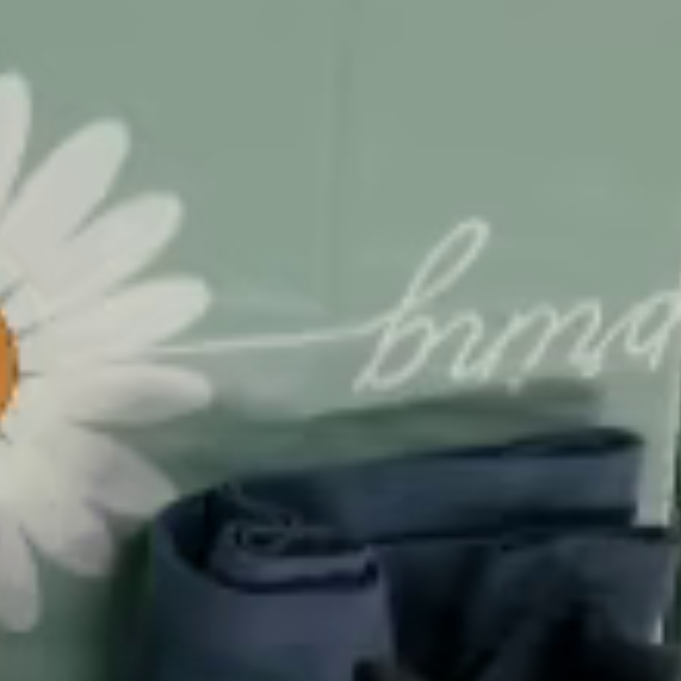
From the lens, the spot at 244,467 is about 12.1 inches away.
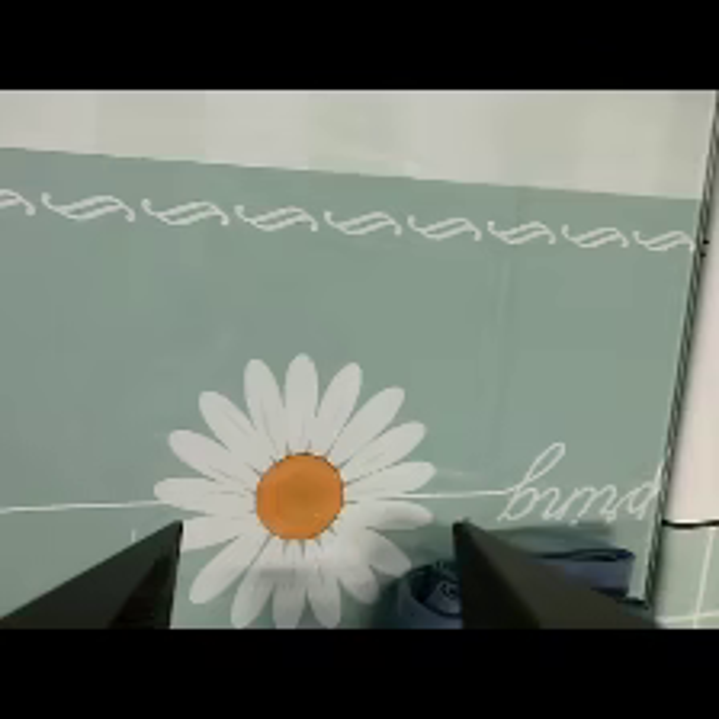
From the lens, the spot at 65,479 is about 11.3 inches away.
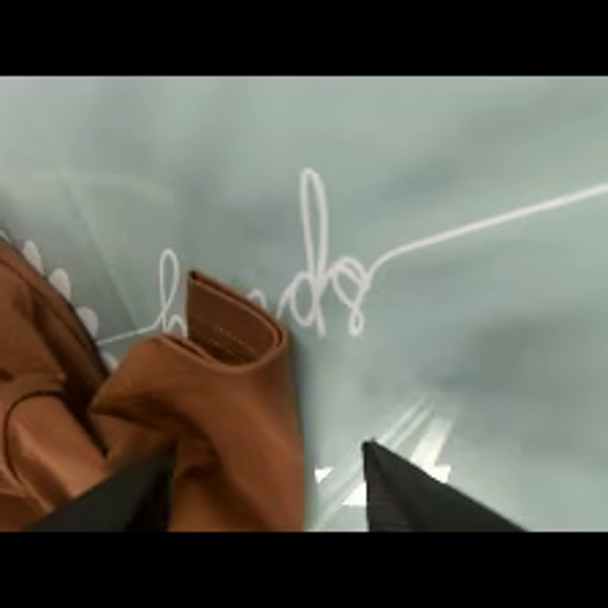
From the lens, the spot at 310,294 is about 6.8 inches away.
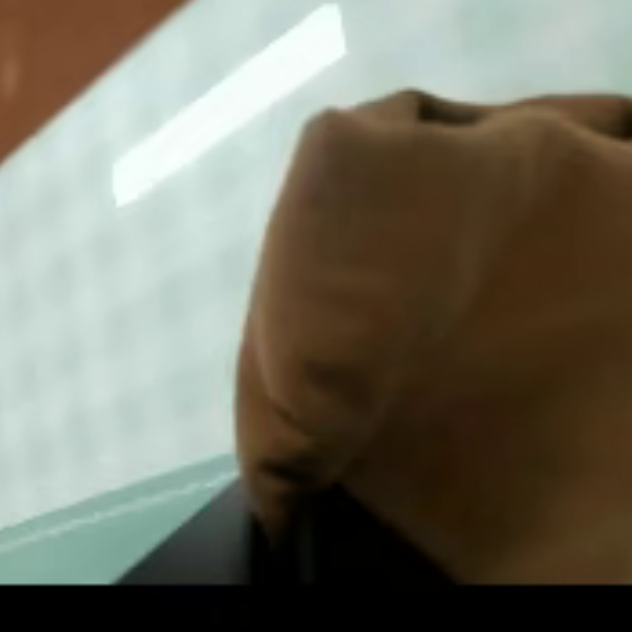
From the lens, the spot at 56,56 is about 31.2 inches away.
